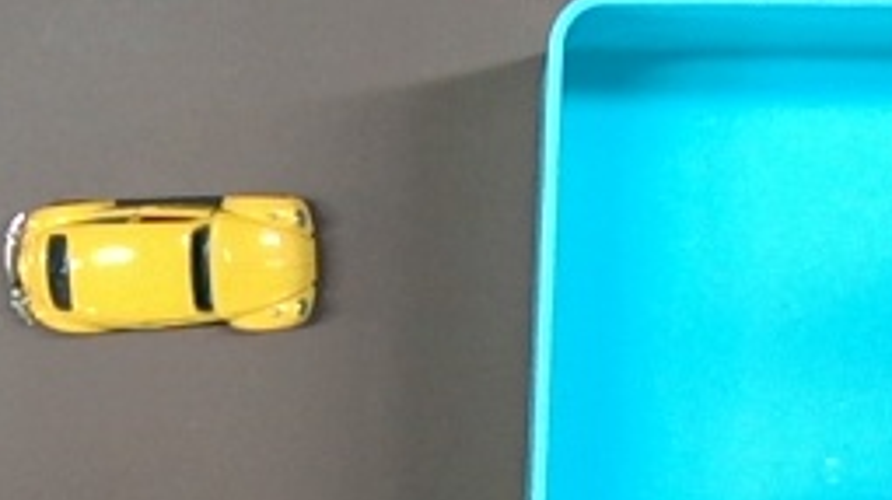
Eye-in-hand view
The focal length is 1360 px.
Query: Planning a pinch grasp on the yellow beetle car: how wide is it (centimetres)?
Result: 4.4 cm.
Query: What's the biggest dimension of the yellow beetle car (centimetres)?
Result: 11.0 cm.
